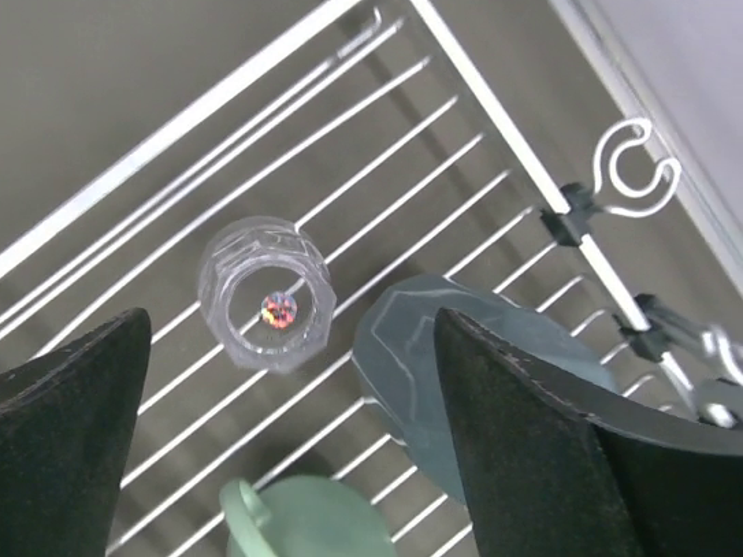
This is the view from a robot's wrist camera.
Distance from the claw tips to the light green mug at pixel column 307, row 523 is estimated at 149 mm.
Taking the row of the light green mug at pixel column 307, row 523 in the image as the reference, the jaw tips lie above it.
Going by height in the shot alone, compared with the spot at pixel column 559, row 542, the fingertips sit higher.
